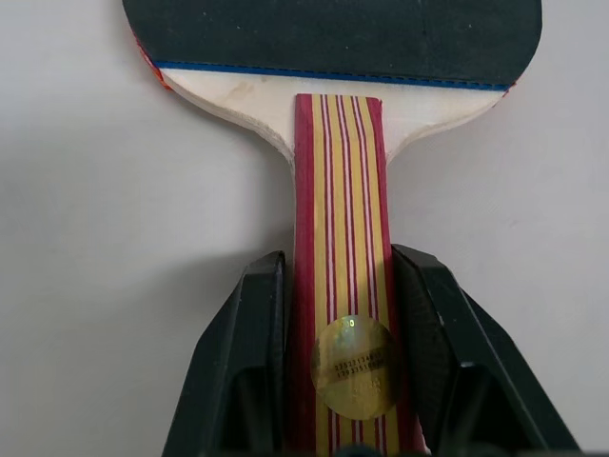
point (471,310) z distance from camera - 6.6 cm
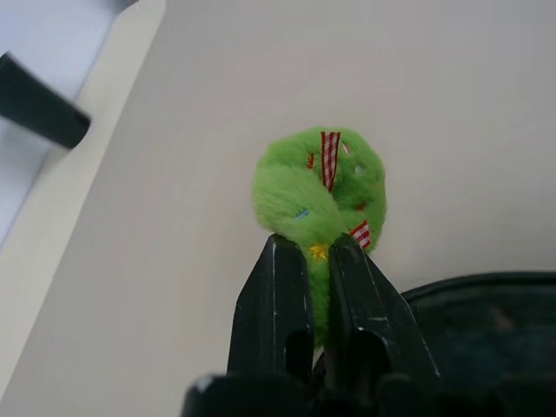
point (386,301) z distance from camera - 6.7 cm
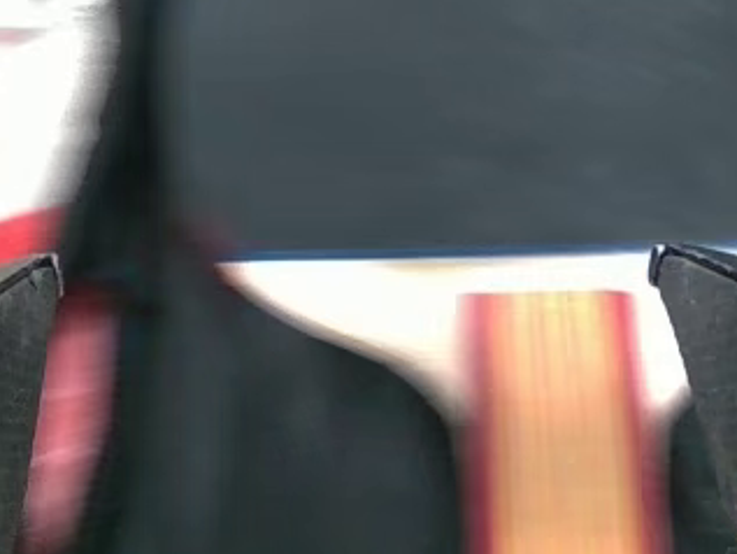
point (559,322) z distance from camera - 16.8 cm
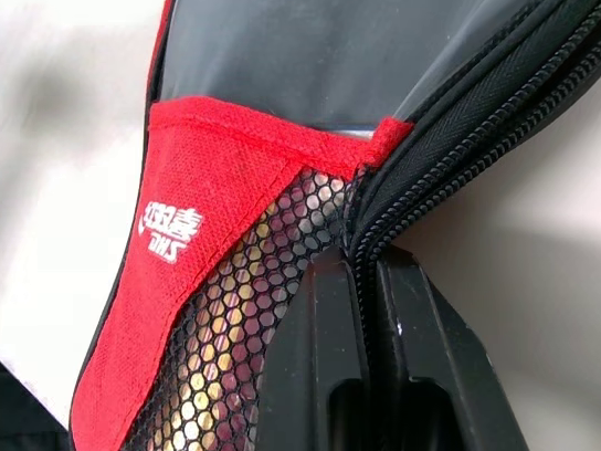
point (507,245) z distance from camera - 10.0 cm
